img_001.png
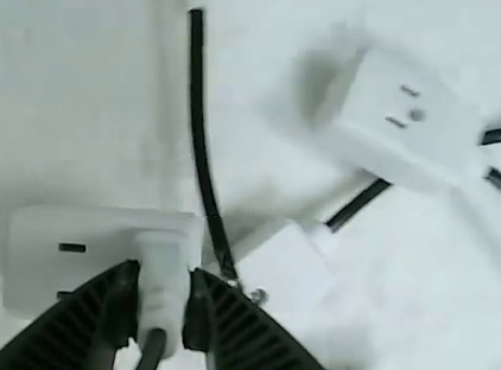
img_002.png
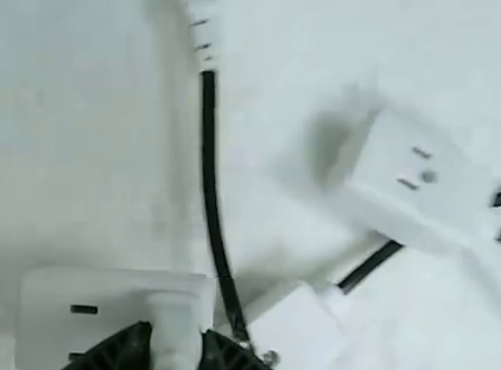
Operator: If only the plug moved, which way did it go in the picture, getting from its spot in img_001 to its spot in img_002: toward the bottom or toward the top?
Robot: Toward the bottom.
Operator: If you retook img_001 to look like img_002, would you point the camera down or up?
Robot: Up.
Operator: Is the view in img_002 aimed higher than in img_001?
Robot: Yes.
